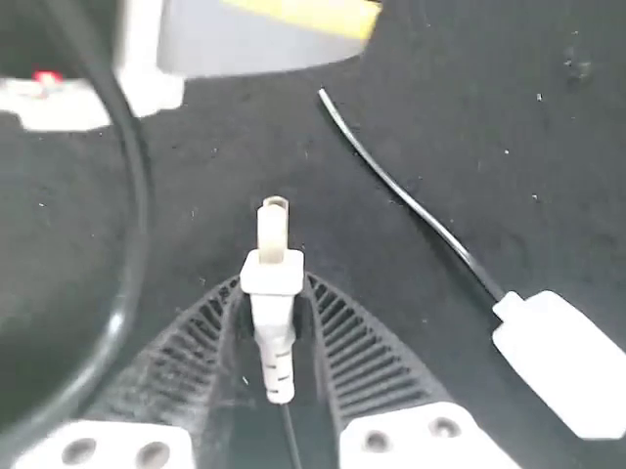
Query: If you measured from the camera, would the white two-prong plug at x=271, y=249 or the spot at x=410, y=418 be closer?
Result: spot at x=410, y=418
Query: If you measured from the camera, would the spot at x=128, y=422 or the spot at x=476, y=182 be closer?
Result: spot at x=128, y=422
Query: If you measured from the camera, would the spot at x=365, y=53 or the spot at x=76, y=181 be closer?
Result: spot at x=76, y=181
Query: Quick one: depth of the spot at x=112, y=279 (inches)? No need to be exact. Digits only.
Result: 7
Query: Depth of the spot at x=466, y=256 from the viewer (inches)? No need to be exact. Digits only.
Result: 8
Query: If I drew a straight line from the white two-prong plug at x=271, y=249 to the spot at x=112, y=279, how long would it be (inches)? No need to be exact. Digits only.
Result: 4
